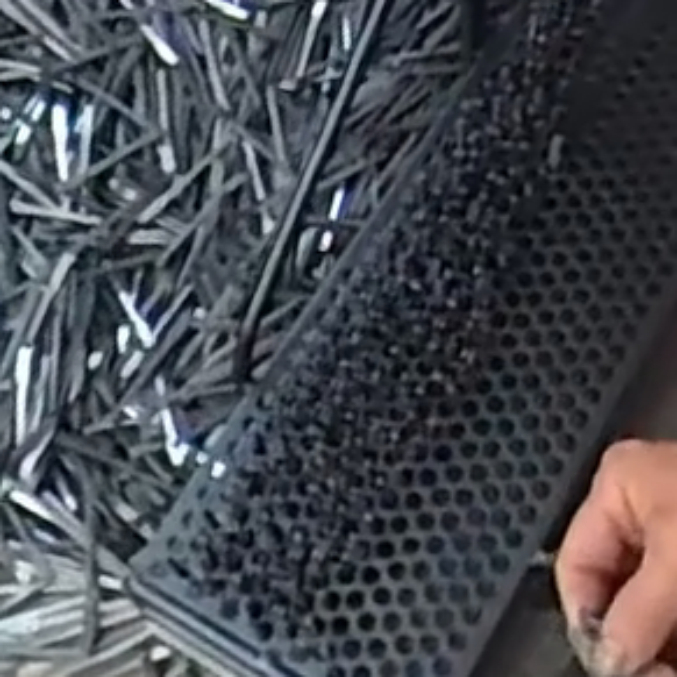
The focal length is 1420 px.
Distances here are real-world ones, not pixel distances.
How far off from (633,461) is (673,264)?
13.9 centimetres

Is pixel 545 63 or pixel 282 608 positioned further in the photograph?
pixel 545 63

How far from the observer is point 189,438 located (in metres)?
0.67

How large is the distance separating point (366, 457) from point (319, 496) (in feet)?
0.08

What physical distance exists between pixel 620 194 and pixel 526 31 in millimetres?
98

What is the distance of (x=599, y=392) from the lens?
23.97 inches

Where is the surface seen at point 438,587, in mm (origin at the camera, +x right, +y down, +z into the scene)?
(41, 101, 589)

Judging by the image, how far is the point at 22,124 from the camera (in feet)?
2.55

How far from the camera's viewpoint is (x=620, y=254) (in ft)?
2.09

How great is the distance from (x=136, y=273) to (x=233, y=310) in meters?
0.07

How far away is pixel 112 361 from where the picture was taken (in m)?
0.70

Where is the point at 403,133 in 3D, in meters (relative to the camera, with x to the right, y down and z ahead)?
(0.035, -0.109, 0.749)

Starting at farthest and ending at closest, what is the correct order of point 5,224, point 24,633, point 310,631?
point 5,224, point 24,633, point 310,631

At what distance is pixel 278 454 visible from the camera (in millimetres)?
614

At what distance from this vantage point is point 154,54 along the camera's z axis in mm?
790

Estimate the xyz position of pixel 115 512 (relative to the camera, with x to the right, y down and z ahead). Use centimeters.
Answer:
(-10.3, 8.0, 67.3)

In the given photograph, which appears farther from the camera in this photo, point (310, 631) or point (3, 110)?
point (3, 110)

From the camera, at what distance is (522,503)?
59.8cm

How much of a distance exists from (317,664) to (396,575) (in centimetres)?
4.7

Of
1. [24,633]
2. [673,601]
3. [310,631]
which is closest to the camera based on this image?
[673,601]

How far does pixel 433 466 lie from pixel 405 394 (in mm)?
33

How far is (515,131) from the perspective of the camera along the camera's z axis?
66.3 cm

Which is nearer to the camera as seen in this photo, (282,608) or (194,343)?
(282,608)
